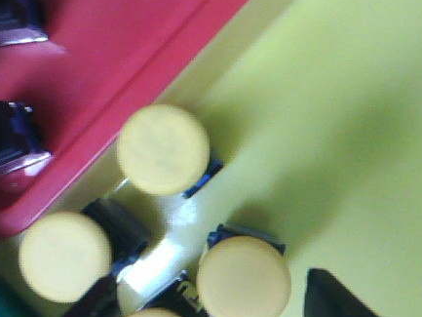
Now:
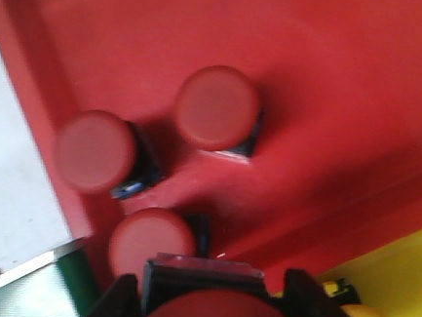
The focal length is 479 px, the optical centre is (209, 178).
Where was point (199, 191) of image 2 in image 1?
[18, 93]
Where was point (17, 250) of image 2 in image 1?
out of view
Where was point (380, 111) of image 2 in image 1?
out of view
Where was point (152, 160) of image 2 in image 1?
out of view
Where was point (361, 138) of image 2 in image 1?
out of view
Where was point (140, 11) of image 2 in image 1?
out of view
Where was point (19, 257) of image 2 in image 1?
out of view
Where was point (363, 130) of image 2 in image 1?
out of view
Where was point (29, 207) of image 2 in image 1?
out of view
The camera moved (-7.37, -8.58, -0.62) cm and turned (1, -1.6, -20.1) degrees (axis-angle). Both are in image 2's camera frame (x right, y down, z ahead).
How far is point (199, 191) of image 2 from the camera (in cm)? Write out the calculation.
In image 1: (18, 93)
Lens distortion: small
Corrected for the turn = (18, 93) rotated by (-1, 1.6, 20.1) degrees = (72, 45)
Disparity in y = 45 − 191 = -146 px
Pixels from centre = 45 − 178 = -133 px
Depth = (focal length × move down − pixels from centre × move ahead) / disparity = (479 × (-8.58) − (-133) × (-0.62)) / (-146) = (-4109.82 − 82.46) / (-146) = -4192.28 / (-146) = 28.7 cm
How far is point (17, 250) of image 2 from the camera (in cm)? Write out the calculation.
In image 1: out of view, so can't triangulate
Depth ≈ 29.9 cm
